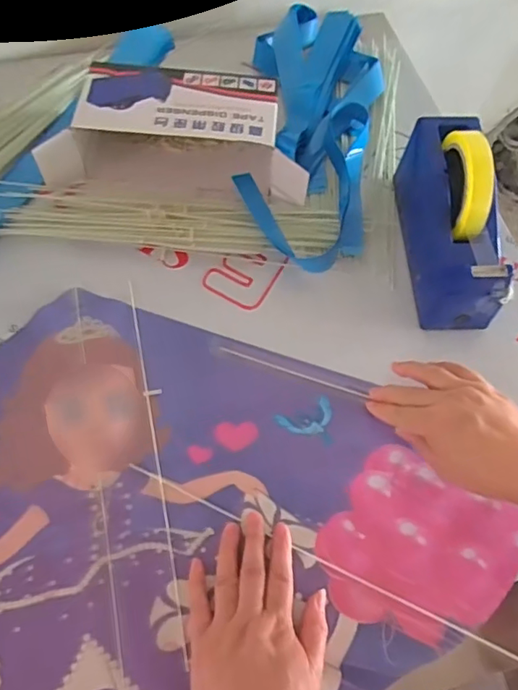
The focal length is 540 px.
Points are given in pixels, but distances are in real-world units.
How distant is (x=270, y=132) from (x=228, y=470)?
0.345 metres

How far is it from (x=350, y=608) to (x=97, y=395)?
0.941 feet

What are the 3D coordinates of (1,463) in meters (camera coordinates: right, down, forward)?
(-0.229, 0.106, 0.482)

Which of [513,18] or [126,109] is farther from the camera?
[513,18]

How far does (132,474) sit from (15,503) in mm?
102

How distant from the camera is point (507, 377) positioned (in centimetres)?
53.5

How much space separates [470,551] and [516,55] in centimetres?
89.4

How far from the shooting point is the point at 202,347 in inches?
20.89

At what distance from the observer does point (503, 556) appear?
1.511 ft

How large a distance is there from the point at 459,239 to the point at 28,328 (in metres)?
0.426

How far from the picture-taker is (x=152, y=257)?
0.581 m

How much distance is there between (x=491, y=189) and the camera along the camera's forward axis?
0.488 m

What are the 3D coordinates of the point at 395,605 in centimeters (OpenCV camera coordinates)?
(11.1, 21.2, 44.1)

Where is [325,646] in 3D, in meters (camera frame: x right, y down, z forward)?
(0.052, 0.236, 0.426)

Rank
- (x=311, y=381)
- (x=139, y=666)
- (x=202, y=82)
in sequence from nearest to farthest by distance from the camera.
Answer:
(x=139, y=666) < (x=311, y=381) < (x=202, y=82)

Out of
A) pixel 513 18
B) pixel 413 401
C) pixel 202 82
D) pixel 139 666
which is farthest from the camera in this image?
pixel 513 18

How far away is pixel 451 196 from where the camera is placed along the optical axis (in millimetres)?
518

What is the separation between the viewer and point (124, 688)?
1.336 ft

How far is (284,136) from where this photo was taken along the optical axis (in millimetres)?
627

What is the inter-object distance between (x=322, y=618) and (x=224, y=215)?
40.2 cm

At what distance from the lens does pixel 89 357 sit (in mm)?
523

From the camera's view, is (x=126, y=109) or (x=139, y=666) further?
(x=126, y=109)

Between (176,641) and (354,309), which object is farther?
(354,309)
